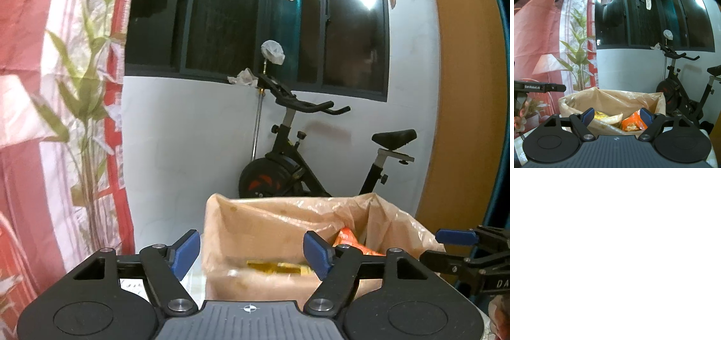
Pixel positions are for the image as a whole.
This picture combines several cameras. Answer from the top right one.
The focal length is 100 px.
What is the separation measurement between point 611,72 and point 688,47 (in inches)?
48.57

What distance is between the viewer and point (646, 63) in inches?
54.87

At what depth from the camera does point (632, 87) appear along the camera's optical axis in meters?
1.394

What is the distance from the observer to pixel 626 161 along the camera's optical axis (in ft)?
0.120

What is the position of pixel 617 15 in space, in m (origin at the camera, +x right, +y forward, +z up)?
(0.006, 1.265, 1.135)

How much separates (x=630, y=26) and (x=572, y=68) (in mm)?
1216

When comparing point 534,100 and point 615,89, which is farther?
point 615,89

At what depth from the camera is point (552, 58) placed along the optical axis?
52.9cm

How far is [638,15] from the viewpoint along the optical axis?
1.375 metres

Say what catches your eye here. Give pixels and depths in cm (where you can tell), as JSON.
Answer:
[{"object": "pale clear pouch", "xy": [612, 119]}, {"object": "yellow packet", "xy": [600, 115]}, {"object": "crumpled translucent plastic bag", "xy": [612, 99], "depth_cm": 38.2}, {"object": "orange snack packet", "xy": [632, 123], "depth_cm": 25.3}]

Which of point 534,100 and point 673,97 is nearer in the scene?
point 534,100

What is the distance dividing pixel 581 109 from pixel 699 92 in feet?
4.329

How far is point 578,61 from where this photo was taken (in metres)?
0.726

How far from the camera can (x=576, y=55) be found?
699mm

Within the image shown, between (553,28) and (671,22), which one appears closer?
(553,28)

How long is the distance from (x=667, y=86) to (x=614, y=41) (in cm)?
99.9

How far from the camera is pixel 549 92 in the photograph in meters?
0.540

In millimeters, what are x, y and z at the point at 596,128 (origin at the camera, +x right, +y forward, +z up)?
(-39, 171, -84)
